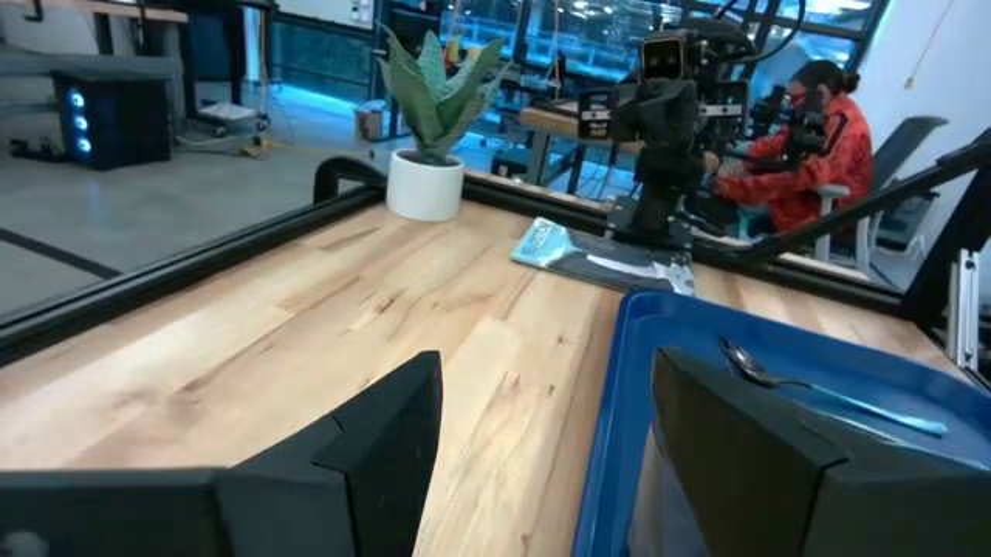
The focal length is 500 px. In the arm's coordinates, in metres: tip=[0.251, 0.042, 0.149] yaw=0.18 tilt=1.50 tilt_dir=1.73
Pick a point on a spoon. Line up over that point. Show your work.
Spoon: pixel (740, 356)
Spot straight below the gripper: below the image
Gap right in the image ≈ 0.255 m
Gap up in the image ≈ 0.316 m
Image right, in the arm's axes = (cos(yaw), sin(yaw)) = (cos(0.18), sin(0.18)) = (0.984, 0.179)
Image up, in the arm's axes = (-sin(yaw), cos(yaw)) = (-0.179, 0.984)
Move = gap right * image right + gap up * image up = 0.255 * (0.984, 0.179) + 0.316 * (-0.179, 0.984) = (0.194, 0.357) m
Goal = tip + move = (0.251, 0.042) + (0.194, 0.357) = (0.445, 0.399) m
Length of the move = sqrt(0.194^2 + 0.357^2) = 0.406 m
Lined up before the move (within 0.02 m)? 0.406 >= 0.02, so no
